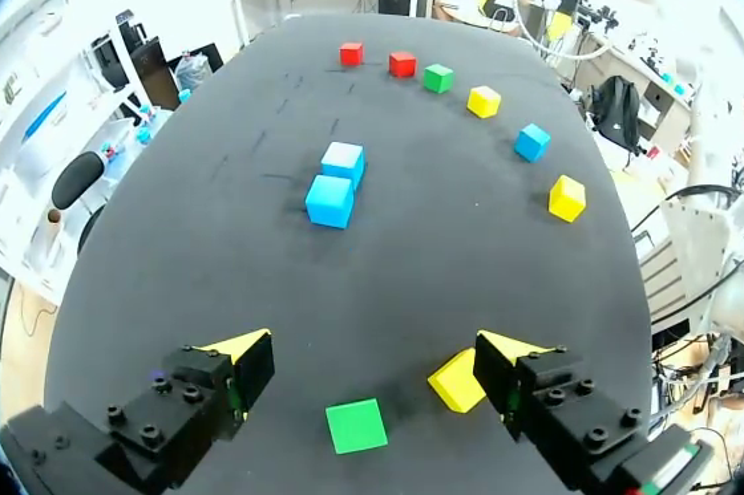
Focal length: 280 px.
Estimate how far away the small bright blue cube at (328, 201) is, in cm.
22.8
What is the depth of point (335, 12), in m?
2.396
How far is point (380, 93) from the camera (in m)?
0.347
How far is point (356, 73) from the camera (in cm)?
38.1
